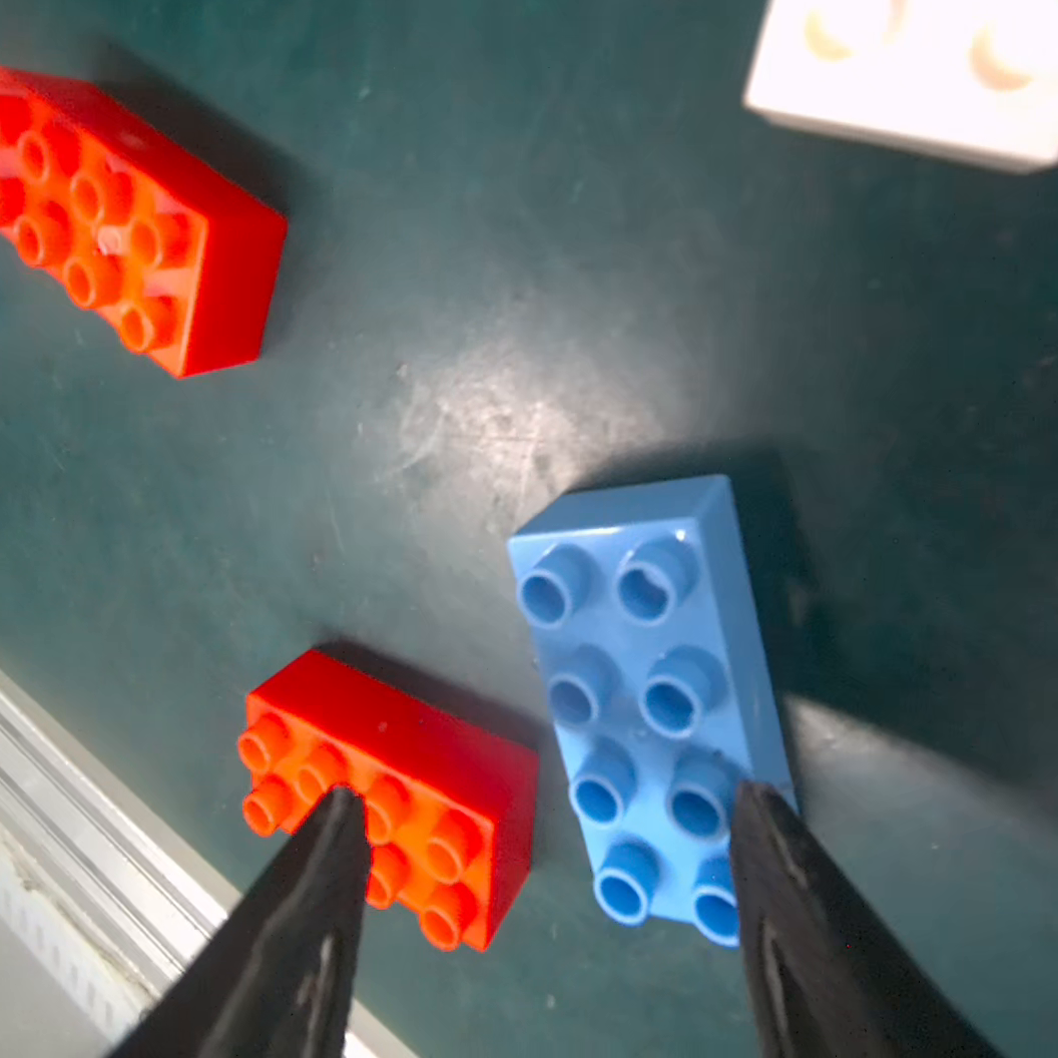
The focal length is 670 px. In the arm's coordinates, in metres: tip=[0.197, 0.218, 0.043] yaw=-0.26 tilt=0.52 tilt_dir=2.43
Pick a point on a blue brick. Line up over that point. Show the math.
Blue brick: pixel (647, 689)
Going straight down, the gripper lands at: (595, 768)
Offset right in the image: about 0.008 m
Offset up in the image: about 0.016 m
Image right, in the arm's axes = (cos(yaw), sin(yaw)) = (cos(-0.26), sin(-0.26)) = (0.966, -0.257)
Image up, in the arm's axes = (-sin(yaw), cos(yaw)) = (0.257, 0.966)
Move = offset right * image right + offset up * image up = 0.008 * (0.966, -0.257) + 0.016 * (0.257, 0.966) = (0.012, 0.013) m
Goal = tip + move = (0.197, 0.218) + (0.012, 0.013) = (0.209, 0.231) m
Length of the move = sqrt(0.012^2 + 0.013^2) = 0.018 m
Already lined up (within 0.02 m)? 0.018 < 0.02, so yes
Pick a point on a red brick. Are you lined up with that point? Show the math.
Red brick: pixel (397, 795)
Going straight down, the gripper lands at: (595, 768)
Offset right in the image: about -0.042 m
Offset up in the image: about -0.022 m
Image right, in the arm's axes = (cos(yaw), sin(yaw)) = (cos(-0.26), sin(-0.26)) = (0.966, -0.257)
Image up, in the arm's axes = (-sin(yaw), cos(yaw)) = (0.257, 0.966)
Move = offset right * image right + offset up * image up = -0.042 * (0.966, -0.257) + (-0.022) * (0.257, 0.966) = (-0.046, -0.010) m
Goal = tip + move = (0.197, 0.218) + (-0.046, -0.010) = (0.151, 0.208) m
Length of the move = sqrt((-0.046)^2 + (-0.010)^2) = 0.047 m
Lined up (within 0.02 m)? 0.047 >= 0.02, so no
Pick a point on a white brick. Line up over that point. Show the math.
White brick: pixel (948, 13)
Going straight down, the gripper lands at: (595, 768)
Offset right in the image: about 0.035 m
Offset up in the image: about 0.096 m
Image right, in the arm's axes = (cos(yaw), sin(yaw)) = (cos(-0.26), sin(-0.26)) = (0.966, -0.257)
Image up, in the arm's axes = (-sin(yaw), cos(yaw)) = (0.257, 0.966)
Move = offset right * image right + offset up * image up = 0.035 * (0.966, -0.257) + 0.096 * (0.257, 0.966) = (0.058, 0.084) m
Goal = tip + move = (0.197, 0.218) + (0.058, 0.084) = (0.255, 0.302) m
Length of the move = sqrt(0.058^2 + 0.084^2) = 0.102 m
Already lined up (within 0.02 m)? 0.102 >= 0.02, so no
